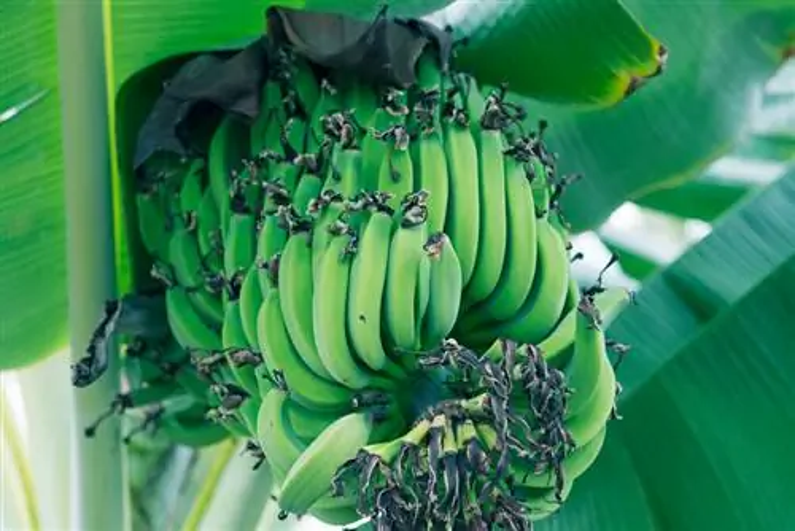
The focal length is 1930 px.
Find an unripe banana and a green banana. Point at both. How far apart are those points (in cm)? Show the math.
Unripe banana: at (463, 194), depth: about 159.6 cm
Green banana: at (490, 217), depth: about 159.3 cm
Gap in the image plane: about 2.9 cm
Depth gap = 159.6 - 159.3 = 0.3 cm
Distance = sqrt(gap in the image plane^2 + depth gap^2) = sqrt(2.9^2 + 0.3^2) = 2.9 cm
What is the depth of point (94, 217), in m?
1.892
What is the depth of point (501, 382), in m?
1.471
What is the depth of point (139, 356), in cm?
184.8
